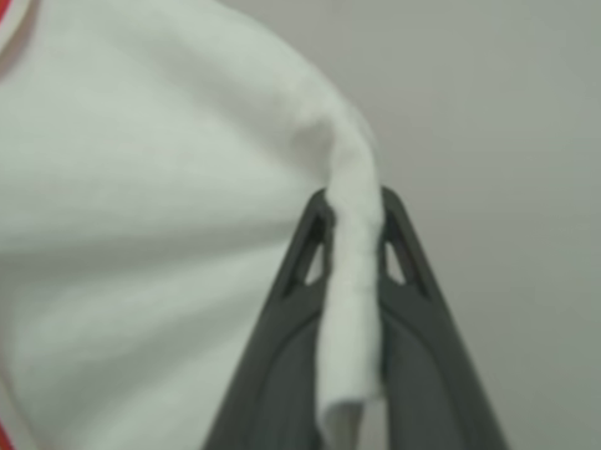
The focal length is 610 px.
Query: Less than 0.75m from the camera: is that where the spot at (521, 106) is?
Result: yes
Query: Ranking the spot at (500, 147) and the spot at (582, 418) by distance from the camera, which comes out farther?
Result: The spot at (582, 418) is more distant.
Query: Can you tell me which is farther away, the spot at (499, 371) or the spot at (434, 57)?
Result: The spot at (499, 371) is further.
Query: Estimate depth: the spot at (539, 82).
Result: Maybe 0.374m.
